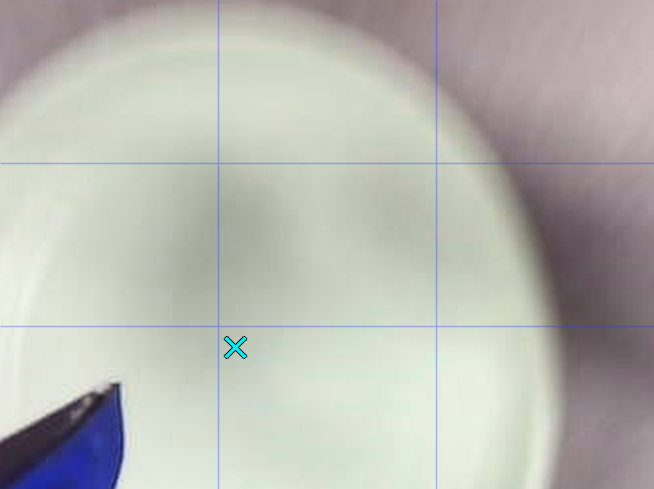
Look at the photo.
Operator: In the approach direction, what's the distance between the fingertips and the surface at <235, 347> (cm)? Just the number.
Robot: 12.7
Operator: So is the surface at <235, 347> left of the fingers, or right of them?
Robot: left
